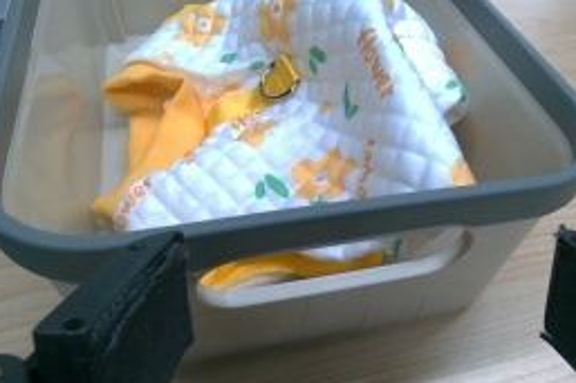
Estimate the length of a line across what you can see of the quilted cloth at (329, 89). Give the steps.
True span: about 16.6 cm
Edge pixels: (131, 117), (453, 72)
Span in the image = sqrt((453 - 131)^2 + (117 - 72)^2) = 325 px
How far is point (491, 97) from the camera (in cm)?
21.2
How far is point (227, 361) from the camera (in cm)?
19.5
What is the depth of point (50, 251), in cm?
11.5
